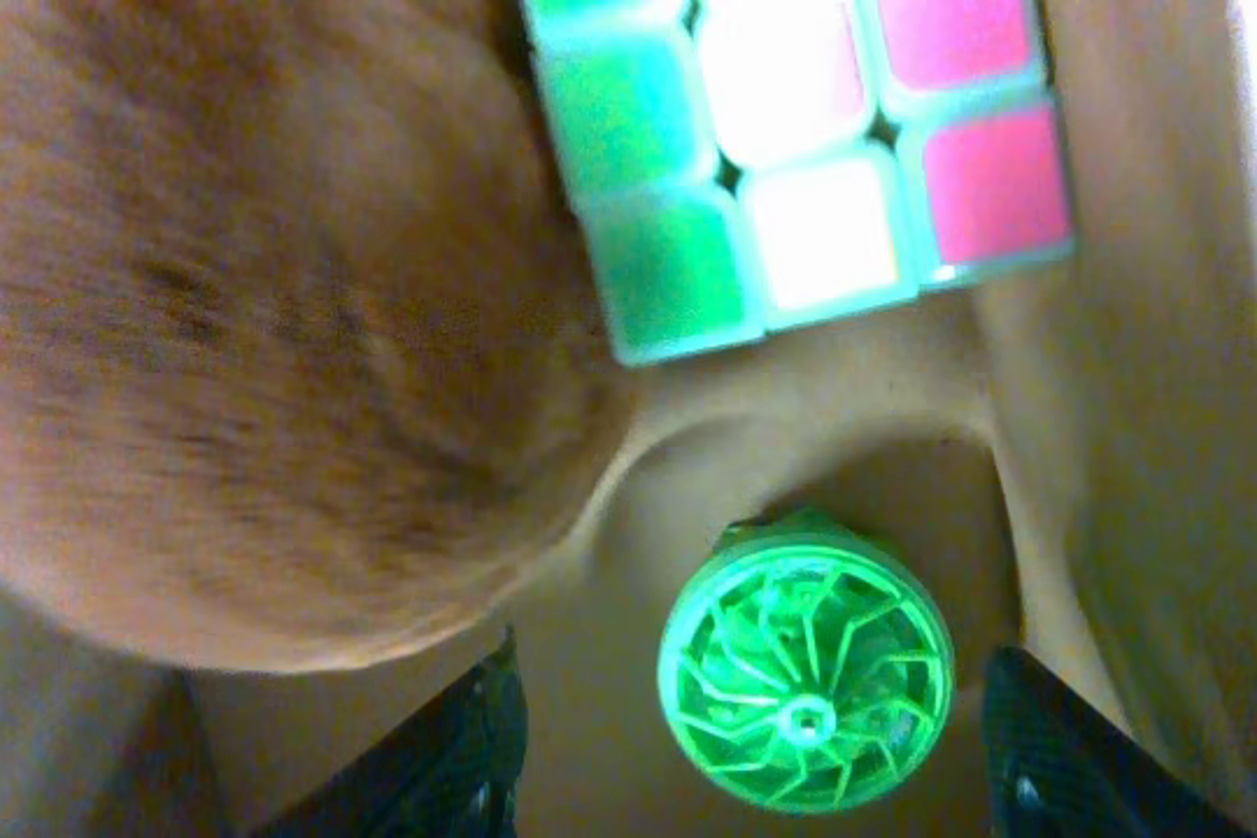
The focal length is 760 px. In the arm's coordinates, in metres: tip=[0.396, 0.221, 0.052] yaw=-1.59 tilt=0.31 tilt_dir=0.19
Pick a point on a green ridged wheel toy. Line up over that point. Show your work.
Green ridged wheel toy: pixel (804, 659)
Where the gripper would land: (746, 598)
Gap right in the picture: about 0.009 m
Gap up in the picture: about -0.010 m
Picture right, in the arm's axes = (cos(yaw), sin(yaw)) = (cos(-1.59), sin(-1.59)) = (-0.019, -1.000)
Picture up, in the arm's axes = (-sin(yaw), cos(yaw)) = (1.000, -0.019)
Move = gap right * picture right + gap up * picture up = 0.009 * (-0.019, -1.000) + (-0.010) * (1.000, -0.019) = (-0.010, -0.009) m
Goal = tip + move = (0.396, 0.221) + (-0.010, -0.009) = (0.386, 0.212) m
Length of the move = sqrt((-0.010)^2 + (-0.009)^2) = 0.013 m
Lined up before the move (within 0.02 m)? 0.013 < 0.02, so yes
